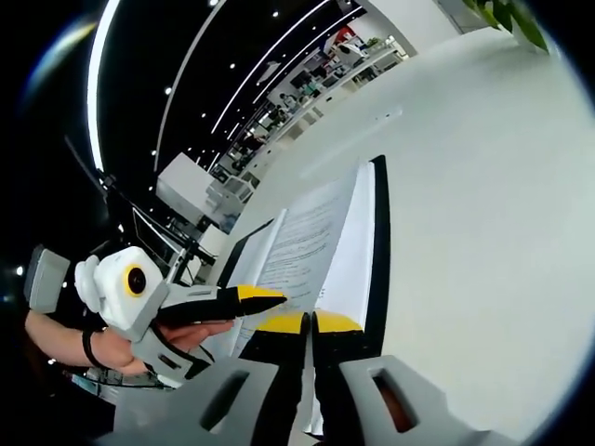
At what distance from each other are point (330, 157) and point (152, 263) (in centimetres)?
38.5

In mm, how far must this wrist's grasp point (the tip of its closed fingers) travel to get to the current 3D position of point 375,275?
62

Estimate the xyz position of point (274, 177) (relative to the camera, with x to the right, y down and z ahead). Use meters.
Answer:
(-0.121, -0.198, 0.755)

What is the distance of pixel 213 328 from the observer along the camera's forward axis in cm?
17.7

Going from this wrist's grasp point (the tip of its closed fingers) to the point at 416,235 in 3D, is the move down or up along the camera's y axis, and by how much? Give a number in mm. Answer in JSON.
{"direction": "up", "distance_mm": 55}

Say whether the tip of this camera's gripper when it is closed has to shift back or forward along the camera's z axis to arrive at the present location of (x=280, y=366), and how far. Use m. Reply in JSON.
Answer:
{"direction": "back", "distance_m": 0.068}

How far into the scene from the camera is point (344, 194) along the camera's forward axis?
256 millimetres

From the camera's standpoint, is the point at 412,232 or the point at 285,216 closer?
the point at 412,232

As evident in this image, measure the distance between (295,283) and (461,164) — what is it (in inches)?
8.51

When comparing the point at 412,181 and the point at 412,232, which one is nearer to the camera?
the point at 412,232

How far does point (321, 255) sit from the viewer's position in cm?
21.3

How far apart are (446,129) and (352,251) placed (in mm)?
193

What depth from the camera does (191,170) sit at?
4.172 m

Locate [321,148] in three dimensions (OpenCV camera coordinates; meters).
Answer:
(0.044, -0.220, 0.516)

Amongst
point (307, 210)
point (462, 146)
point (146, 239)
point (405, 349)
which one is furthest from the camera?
point (146, 239)

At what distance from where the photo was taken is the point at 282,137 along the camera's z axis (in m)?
2.643

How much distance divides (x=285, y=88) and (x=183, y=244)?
5676 mm

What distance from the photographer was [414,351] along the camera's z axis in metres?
0.090

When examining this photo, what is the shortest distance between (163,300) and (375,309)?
195mm

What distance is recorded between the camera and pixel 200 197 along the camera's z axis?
4.085m

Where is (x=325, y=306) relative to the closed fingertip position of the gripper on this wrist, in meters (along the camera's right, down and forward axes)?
(0.014, 0.007, 0.034)

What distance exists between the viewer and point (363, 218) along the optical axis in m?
0.199

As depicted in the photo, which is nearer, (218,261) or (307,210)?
(307,210)

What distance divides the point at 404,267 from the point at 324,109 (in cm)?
235.3

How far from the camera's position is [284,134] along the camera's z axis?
8.714 feet

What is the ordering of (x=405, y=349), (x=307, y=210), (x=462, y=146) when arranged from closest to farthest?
(x=405, y=349) < (x=462, y=146) < (x=307, y=210)

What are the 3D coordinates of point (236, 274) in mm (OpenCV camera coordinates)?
(-152, 106, 409)
